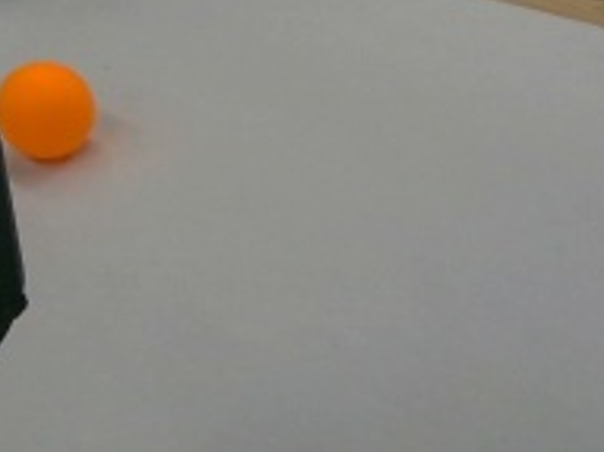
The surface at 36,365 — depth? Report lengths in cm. 20.9 centimetres
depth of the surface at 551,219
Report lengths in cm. 26.7 centimetres
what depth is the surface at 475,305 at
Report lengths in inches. 9.1 inches
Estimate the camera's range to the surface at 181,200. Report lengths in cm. 27.1 centimetres
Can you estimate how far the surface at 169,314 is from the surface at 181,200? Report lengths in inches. 2.3 inches
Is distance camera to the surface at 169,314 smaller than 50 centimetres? yep
